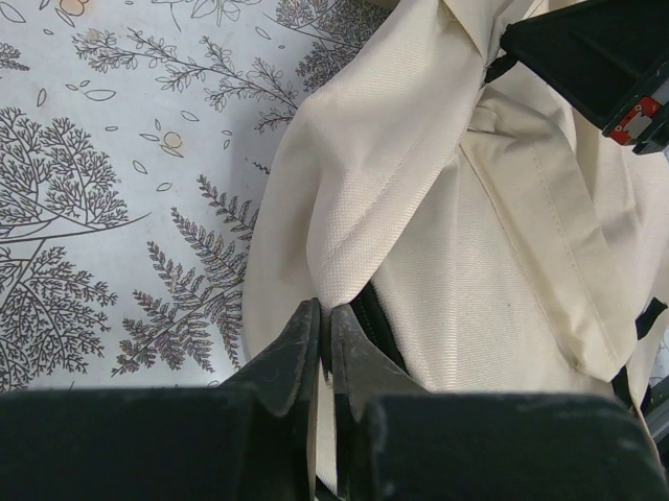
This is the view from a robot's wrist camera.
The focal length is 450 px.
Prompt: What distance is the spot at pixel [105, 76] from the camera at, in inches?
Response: 7.2 inches.

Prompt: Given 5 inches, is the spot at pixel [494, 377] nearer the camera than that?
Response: Nope.

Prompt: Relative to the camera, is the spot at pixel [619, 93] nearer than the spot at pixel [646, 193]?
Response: Yep.

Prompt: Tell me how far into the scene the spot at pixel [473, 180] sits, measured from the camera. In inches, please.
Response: 9.6 inches.

